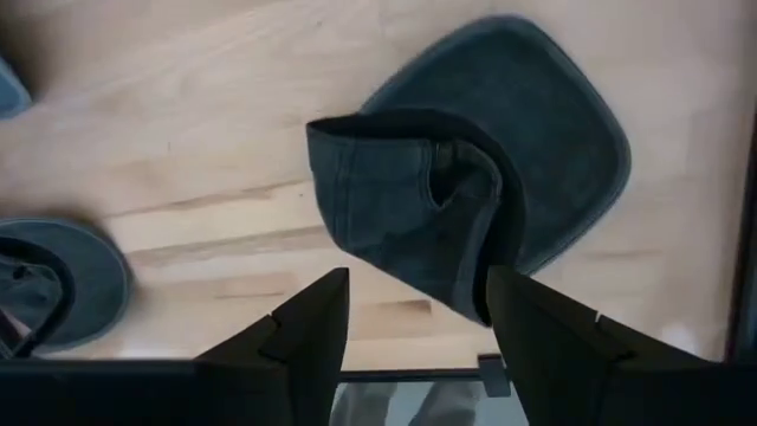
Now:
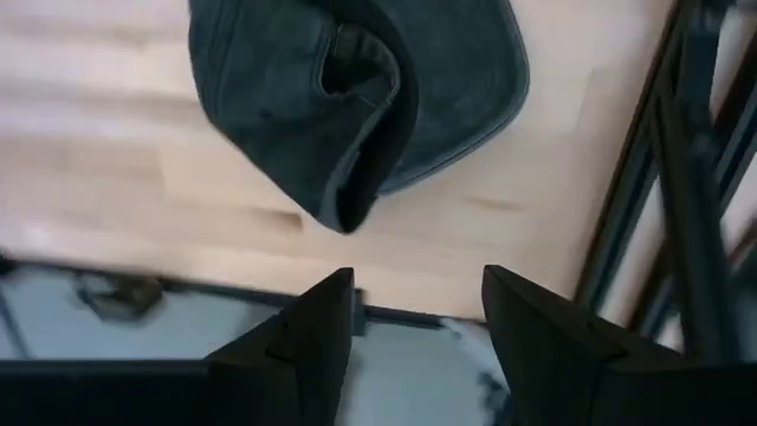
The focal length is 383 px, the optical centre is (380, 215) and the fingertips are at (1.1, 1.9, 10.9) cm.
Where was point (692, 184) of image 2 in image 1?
out of view
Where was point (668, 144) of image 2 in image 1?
out of view
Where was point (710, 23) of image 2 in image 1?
out of view
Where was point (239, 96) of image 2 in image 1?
[364, 228]
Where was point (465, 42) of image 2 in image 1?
[553, 124]
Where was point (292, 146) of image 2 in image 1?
[413, 249]
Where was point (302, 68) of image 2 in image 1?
[411, 188]
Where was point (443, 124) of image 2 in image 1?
[554, 205]
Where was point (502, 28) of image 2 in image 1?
[587, 104]
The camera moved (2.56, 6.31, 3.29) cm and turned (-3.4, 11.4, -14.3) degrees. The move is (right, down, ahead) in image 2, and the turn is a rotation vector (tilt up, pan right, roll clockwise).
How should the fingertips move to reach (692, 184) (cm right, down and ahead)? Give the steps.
Same point in image 1: out of view, so can't triangulate
Estimated depth ≈ 20.9 cm
Right of the camera ≈ 17.3 cm
Down from the camera ≈ -1.7 cm
Offset = (right, down, depth) - fingertips = (17.3, -1.7, 20.9) - (1.1, 1.9, 10.9) = (16.2, -3.6, 10.0) cm
Between the fingers? no
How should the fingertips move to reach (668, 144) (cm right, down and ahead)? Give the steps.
Same point in image 1: out of view, so can't triangulate
Estimated depth ≈ 22.9 cm
Right of the camera ≈ 17.5 cm
Down from the camera ≈ -4.3 cm
Offset = (right, down, depth) - fingertips = (17.5, -4.3, 22.9) - (1.1, 1.9, 10.9) = (16.4, -6.2, 12.0) cm
Between the fingers? no
